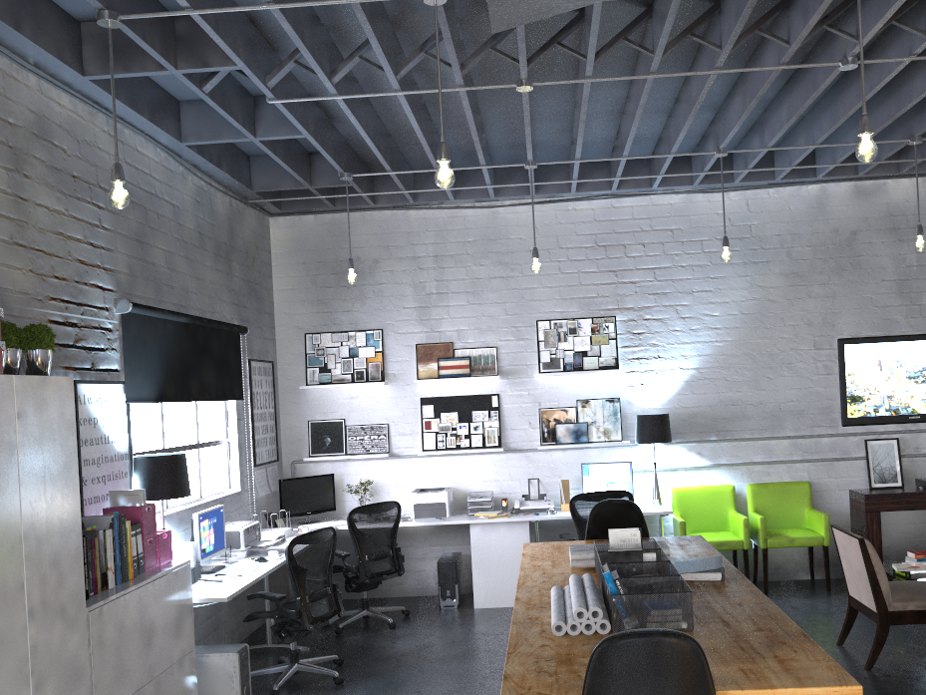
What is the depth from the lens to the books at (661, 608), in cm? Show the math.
Edge pixels: (642, 606), (680, 607)
Actual size across the line of sight ≈ 15.1 cm
Apparent size = sqrt((680 - 642)^2 + (607 - 606)^2) = 38 px
Focal length ≈ 880 px
Distance from the camera = focal length * actual size / apparent size = 880 * 15.1 / 38 = 349.7 cm
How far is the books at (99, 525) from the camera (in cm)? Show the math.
Edge pixels: (107, 514), (116, 583)
Actual size across the line of sight ≈ 34.7 cm
Apparent size = sqrt((116 - 107)^2 + (583 - 514)^2) = 70 px
Distance from the camera = focal length * actual size / apparent size = 880 * 34.7 / 70 = 436.2 cm
